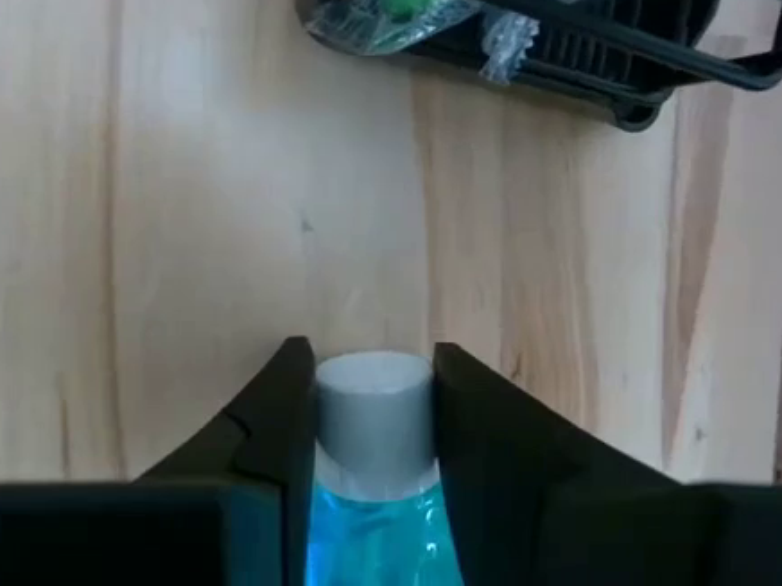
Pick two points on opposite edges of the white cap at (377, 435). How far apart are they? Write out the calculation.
Real span ~ 2.5 cm
Opposite edges: (377, 352), (377, 500)
Span in the image = 500 - 352 = 148 px
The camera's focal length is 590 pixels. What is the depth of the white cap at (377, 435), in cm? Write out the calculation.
Depth = focal length * real span / span in the image = 590 * 2.5 / 148 = 10.0 cm
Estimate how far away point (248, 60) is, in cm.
10.2
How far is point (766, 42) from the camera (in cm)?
14.0
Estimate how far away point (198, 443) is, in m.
0.067
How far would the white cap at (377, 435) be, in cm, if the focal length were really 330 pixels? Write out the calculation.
Depth = focal length * real span / span in the image = 330 * 2.5 / 148 = 5.6 cm
